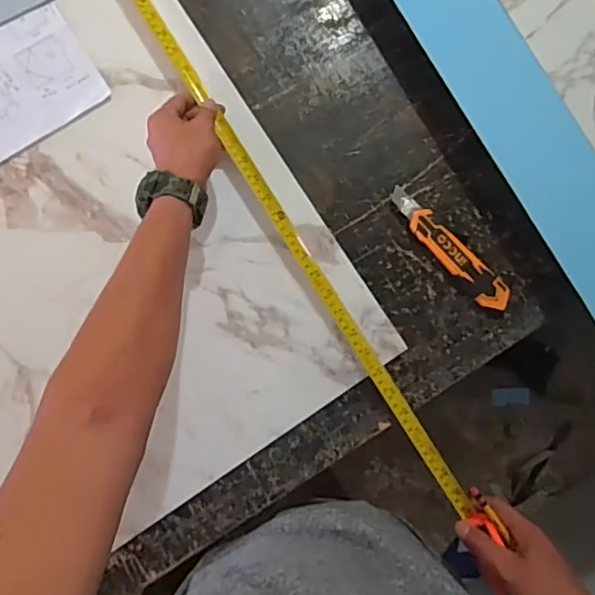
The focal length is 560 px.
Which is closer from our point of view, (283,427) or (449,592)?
(449,592)

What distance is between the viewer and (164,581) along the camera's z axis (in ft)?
2.097

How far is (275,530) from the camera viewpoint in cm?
62.1

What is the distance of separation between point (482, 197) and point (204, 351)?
1.214 feet

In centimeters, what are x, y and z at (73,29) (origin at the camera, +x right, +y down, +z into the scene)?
(-26.8, -32.4, 64.0)

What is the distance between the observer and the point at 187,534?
641 mm

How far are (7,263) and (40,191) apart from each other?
8.8 centimetres

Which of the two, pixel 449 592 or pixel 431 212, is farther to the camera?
pixel 431 212

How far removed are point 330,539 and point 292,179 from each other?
0.378 metres

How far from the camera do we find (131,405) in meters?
0.429

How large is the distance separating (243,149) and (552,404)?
1.164 m

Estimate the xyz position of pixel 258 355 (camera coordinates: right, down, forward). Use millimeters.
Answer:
(-41, 59, 636)

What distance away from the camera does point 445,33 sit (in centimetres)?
65.1

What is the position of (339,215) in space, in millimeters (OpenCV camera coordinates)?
(52, -101, 645)

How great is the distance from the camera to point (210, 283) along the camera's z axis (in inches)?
25.20

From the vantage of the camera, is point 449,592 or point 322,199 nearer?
point 449,592

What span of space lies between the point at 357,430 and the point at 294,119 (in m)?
0.366

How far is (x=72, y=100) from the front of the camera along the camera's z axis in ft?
2.109

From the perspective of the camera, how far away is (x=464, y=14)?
0.643 metres

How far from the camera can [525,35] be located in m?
0.648

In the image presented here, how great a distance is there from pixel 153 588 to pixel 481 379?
1.033 m
